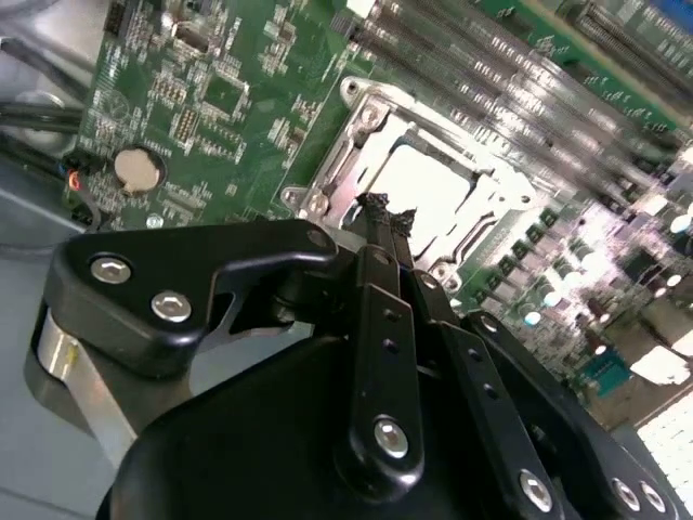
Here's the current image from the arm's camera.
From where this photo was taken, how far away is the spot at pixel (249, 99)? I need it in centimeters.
18.1 cm

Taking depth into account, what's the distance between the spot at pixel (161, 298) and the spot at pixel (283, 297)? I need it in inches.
1.5 in

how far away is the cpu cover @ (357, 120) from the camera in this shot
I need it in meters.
0.179 m

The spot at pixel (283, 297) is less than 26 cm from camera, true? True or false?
True

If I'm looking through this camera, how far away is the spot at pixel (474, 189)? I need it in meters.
0.191 m

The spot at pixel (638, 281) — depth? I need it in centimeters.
21.0 cm

